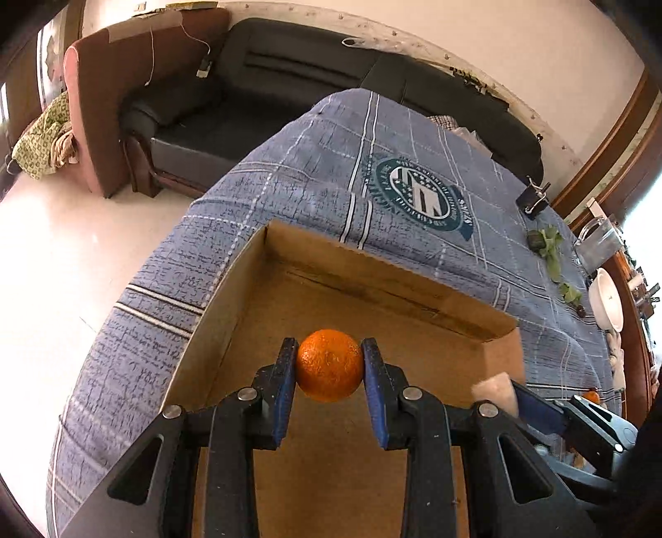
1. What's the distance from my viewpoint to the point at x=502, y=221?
31.6 cm
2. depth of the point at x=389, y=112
38.4 cm
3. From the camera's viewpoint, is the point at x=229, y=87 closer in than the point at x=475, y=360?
no
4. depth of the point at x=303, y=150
23.6 cm
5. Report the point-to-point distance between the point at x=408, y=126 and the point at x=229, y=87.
108.5 cm
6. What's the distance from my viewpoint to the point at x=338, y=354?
10.4 cm
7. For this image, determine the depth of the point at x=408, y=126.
38.2 cm
